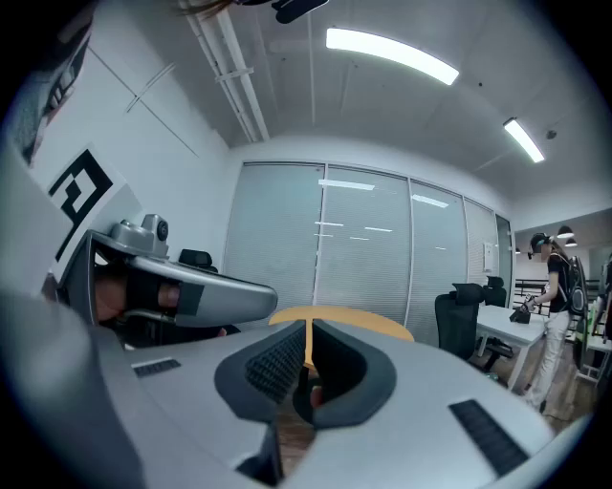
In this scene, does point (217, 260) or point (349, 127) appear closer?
point (217, 260)

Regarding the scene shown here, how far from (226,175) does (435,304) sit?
8.204 feet

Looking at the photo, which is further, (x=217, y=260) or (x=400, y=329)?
(x=217, y=260)

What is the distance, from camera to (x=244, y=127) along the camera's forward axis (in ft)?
4.559

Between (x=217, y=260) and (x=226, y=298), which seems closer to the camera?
(x=226, y=298)

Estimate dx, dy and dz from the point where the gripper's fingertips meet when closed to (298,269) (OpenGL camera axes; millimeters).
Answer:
(-89, -189, -1390)

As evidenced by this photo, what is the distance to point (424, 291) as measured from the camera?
1.406 meters

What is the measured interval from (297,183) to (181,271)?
5.544ft

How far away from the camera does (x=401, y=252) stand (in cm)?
147.3

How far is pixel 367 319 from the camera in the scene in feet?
3.453

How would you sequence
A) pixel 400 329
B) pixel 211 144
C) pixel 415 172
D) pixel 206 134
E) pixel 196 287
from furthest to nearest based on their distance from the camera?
pixel 415 172 → pixel 211 144 → pixel 206 134 → pixel 400 329 → pixel 196 287

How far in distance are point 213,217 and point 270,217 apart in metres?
0.720

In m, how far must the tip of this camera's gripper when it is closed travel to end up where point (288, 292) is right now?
1.452

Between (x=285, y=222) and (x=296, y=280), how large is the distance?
0.639 metres

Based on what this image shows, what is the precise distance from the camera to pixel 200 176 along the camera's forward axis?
1.250 meters

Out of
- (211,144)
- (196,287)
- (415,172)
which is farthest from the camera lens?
(415,172)

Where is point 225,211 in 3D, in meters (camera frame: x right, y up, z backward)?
(-0.982, 0.420, -1.549)

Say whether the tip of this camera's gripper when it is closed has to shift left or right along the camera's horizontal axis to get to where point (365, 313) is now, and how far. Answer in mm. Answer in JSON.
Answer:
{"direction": "right", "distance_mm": 536}

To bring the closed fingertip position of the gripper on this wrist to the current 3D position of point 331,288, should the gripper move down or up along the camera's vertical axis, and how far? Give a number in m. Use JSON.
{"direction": "down", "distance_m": 0.392}

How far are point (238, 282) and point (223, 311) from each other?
0.022 metres

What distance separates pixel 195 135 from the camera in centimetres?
103.8

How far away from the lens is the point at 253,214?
5.114 feet

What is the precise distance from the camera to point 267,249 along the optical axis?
1.521 m

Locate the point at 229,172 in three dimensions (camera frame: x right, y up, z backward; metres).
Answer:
(-1.005, 0.961, -1.605)

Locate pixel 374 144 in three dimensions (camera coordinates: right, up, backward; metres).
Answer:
(0.893, 1.379, -1.602)

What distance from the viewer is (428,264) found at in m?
1.433

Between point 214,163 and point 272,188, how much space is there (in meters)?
0.796
